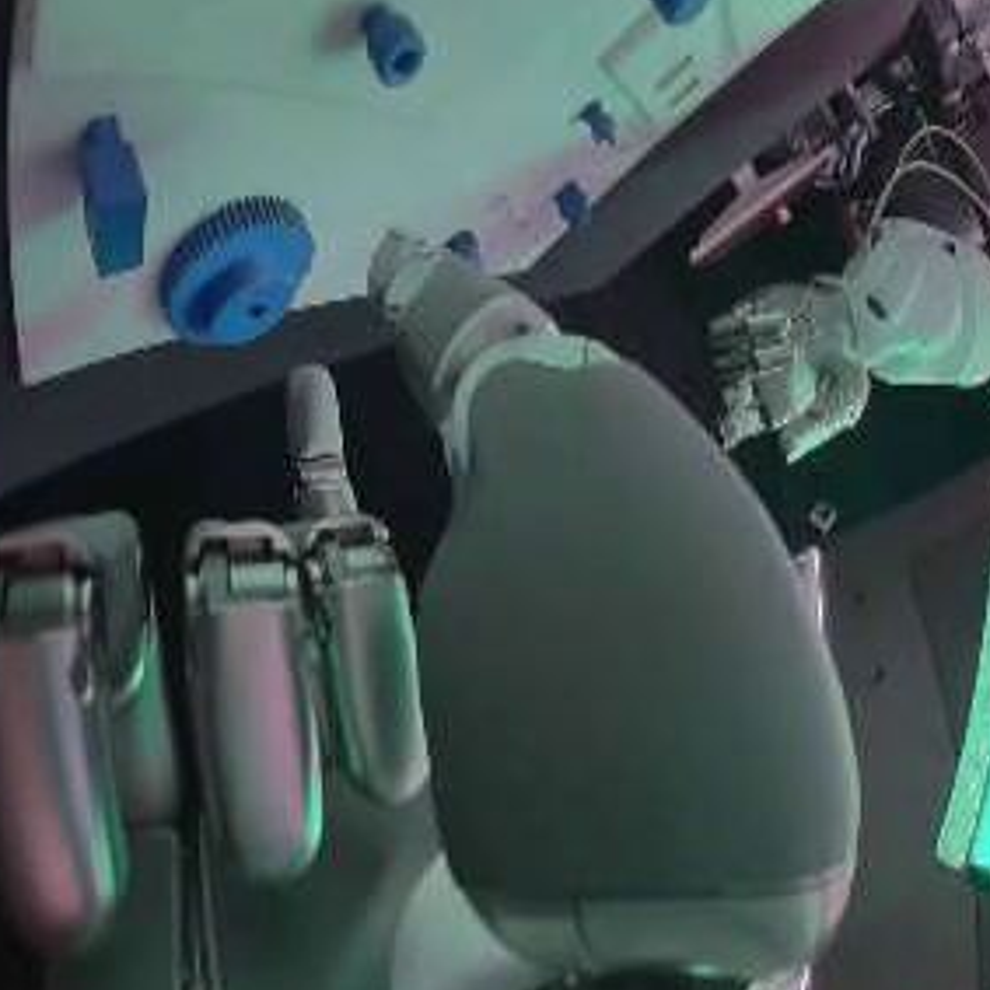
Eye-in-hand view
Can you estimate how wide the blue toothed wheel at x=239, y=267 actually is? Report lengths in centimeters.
About 5.6 centimeters.
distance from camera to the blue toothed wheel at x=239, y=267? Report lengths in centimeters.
It's about 14.8 centimeters away.
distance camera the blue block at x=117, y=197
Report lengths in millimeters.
Depth: 83 millimeters.
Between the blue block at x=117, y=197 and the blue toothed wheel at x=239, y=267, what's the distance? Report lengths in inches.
Estimated: 2.6 inches.
